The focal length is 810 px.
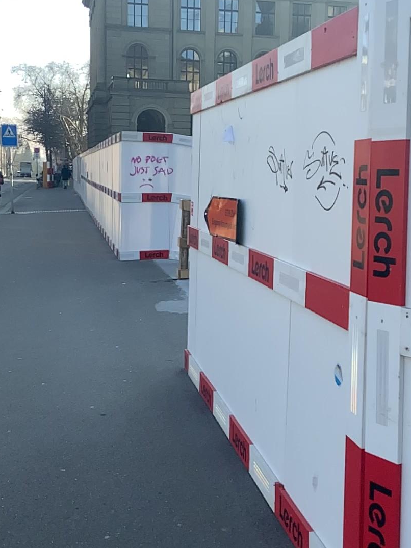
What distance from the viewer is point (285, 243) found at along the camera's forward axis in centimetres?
354

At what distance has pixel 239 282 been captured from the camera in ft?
14.4

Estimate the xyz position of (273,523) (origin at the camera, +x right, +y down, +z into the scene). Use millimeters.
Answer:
(296, 1072, 3505)

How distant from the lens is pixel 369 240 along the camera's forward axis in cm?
255

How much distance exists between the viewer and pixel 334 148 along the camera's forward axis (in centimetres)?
297

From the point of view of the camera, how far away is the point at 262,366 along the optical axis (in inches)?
155

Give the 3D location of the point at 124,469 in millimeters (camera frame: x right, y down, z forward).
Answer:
(-408, 995, 4175)

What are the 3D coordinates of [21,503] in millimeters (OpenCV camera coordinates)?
(-830, 1040, 3739)

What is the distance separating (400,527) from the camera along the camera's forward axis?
2.53m

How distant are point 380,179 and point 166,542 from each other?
1800mm

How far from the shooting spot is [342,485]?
106 inches

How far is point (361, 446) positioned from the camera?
103 inches

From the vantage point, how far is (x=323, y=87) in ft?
10.1
